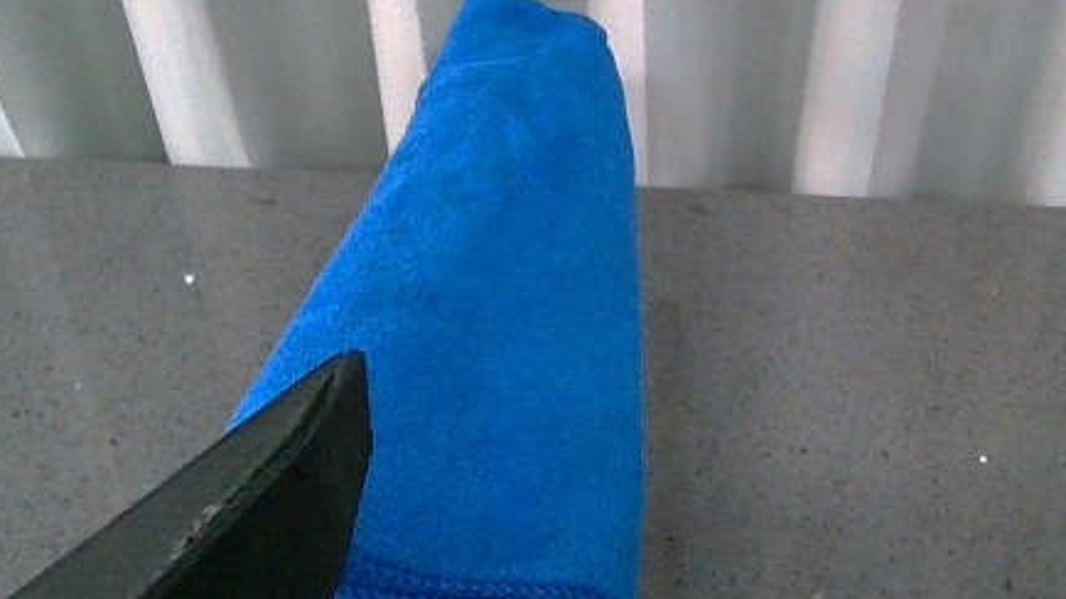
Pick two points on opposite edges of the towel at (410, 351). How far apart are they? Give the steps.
Actual size ≈ 12.9 cm
Opposite edges: (271, 351), (642, 351)
Size in pixels = 642 - 271 = 371 px
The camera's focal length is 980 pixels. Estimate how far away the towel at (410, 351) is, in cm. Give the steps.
Depth = focal length × actual size / size in pixels = 980 × 12.9 / 371 = 34.1 cm
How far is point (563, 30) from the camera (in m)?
0.51
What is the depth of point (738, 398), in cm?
50.8
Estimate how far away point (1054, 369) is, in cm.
53.7
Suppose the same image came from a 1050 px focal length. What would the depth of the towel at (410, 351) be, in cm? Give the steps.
Depth = focal length × actual size / size in pixels = 1050 × 12.9 / 371 = 36.5 cm
